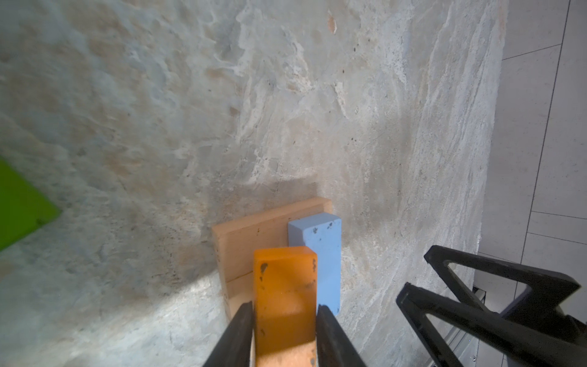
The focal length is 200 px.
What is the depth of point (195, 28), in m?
0.093
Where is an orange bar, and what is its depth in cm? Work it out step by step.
Position in the image: (284, 266)
Opposite edges: (254, 306), (315, 306)
Apparent size = 315 - 254 = 61 px
True size ≈ 2.6 cm
Depth = focal length · true size / apparent size = 200 · 2.6 / 61 = 8.5 cm
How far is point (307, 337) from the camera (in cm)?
8.7
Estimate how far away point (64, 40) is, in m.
0.073
